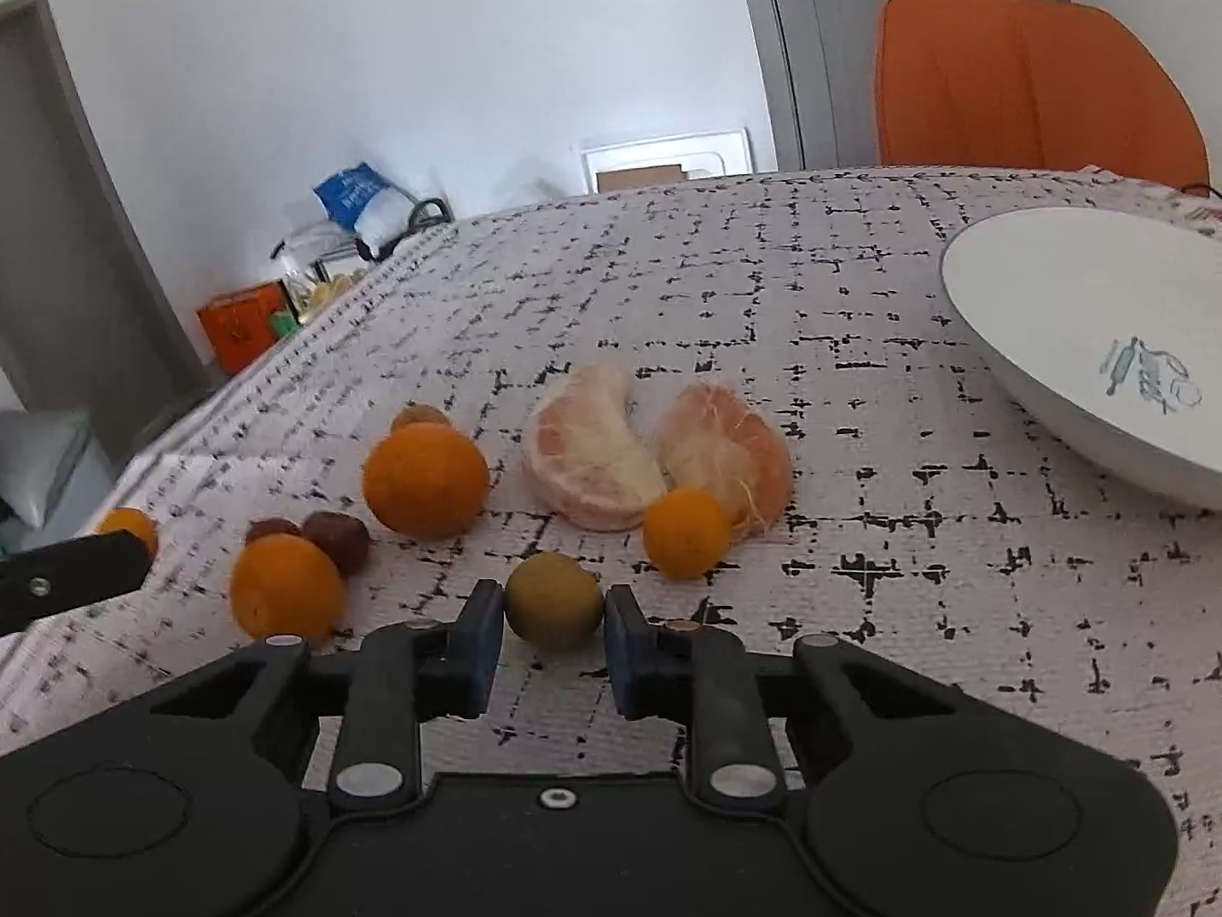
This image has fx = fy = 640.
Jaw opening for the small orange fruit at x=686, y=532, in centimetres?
Best guess: 2.5 centimetres.
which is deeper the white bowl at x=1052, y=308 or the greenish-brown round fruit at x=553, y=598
The white bowl is further.
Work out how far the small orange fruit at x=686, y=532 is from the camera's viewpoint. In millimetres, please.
It's roughly 170 millimetres from the lens.
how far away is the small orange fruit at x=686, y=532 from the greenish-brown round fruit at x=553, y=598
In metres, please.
Estimated: 0.050 metres.
